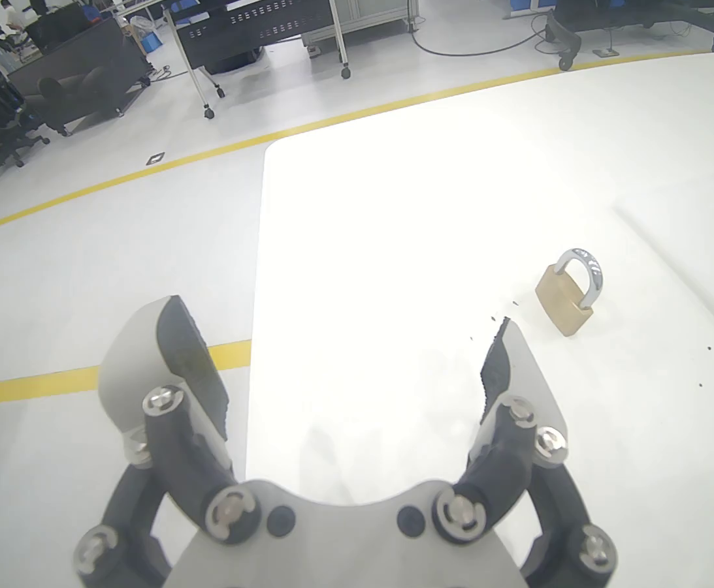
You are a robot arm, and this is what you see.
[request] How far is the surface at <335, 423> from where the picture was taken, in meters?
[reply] 0.225 meters
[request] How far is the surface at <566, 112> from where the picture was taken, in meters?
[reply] 0.380 meters
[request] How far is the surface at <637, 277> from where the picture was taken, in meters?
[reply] 0.243 meters
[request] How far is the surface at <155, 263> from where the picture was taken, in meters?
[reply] 1.424 meters
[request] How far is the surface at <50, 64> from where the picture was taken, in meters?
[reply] 2.346 meters
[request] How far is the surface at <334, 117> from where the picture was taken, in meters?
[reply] 1.892 meters
